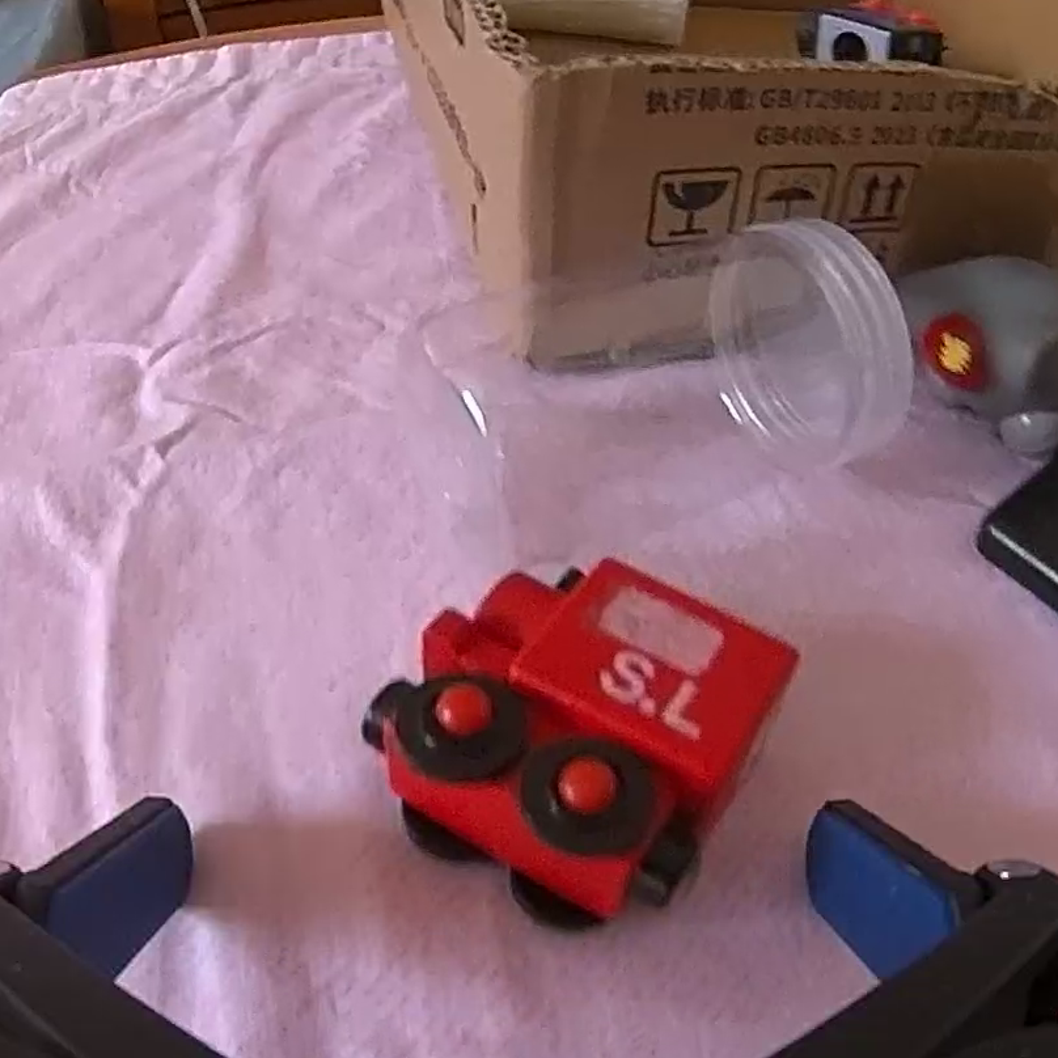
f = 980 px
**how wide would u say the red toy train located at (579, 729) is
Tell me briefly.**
I'd say 50mm.

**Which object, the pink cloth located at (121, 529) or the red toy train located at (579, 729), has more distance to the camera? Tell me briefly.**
That would be the pink cloth.

